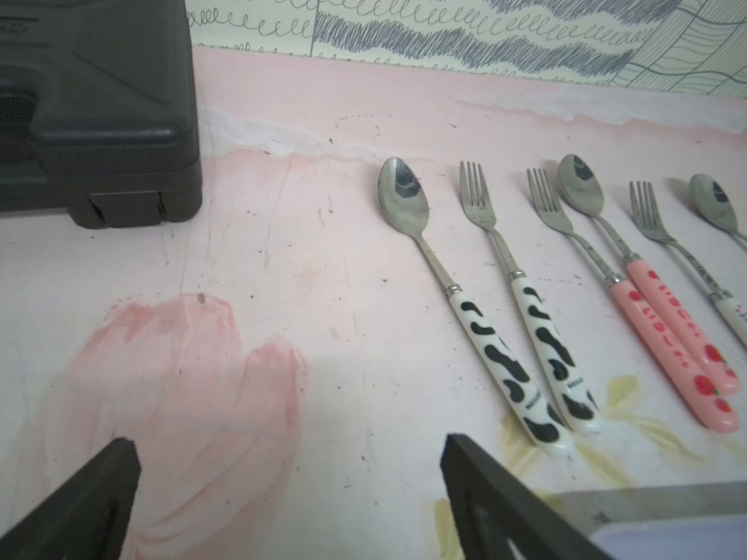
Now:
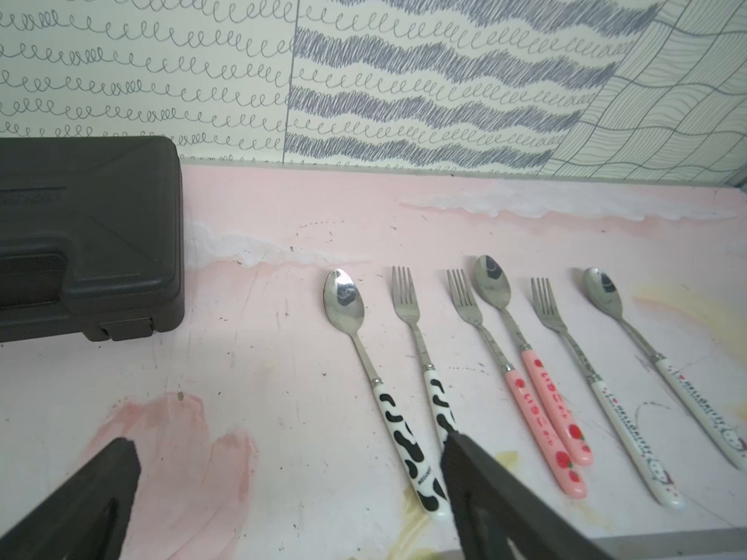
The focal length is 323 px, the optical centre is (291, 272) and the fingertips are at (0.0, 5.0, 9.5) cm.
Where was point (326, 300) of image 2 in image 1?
[382, 192]
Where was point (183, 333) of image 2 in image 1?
[200, 226]
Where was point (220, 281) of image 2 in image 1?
[245, 171]
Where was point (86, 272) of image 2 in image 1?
[65, 110]
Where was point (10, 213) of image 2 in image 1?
out of view
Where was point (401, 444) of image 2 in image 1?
[496, 361]
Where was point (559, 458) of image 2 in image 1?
[699, 383]
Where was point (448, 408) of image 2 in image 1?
[549, 321]
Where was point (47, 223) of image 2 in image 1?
[6, 50]
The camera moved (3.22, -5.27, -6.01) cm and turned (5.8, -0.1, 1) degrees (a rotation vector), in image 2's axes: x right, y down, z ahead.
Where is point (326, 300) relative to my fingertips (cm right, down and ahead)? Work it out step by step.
In image 1: (382, 192)
Lens distortion: small, but non-square pixels can throw off triangulation
Estimated depth ≈ 29.0 cm
Right of the camera ≈ 3.2 cm
Down from the camera ≈ 2.3 cm
Offset = (right, down, depth) - fingertips = (3.2, 2.3, 29.0) - (0.0, 5.0, 9.5) = (3.2, -2.7, 19.5) cm
Would closing now pinch that exact spot? no
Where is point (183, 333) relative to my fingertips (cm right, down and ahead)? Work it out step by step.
In image 1: (200, 226)
Lens distortion: small, but non-square pixels can throw off triangulation
Estimated depth ≈ 26.8 cm
Right of the camera ≈ -9.0 cm
Down from the camera ≈ 4.7 cm
Offset = (right, down, depth) - fingertips = (-9.0, 4.7, 26.8) - (0.0, 5.0, 9.5) = (-9.0, -0.3, 17.3) cm
Would closing now pinch that exact spot? no
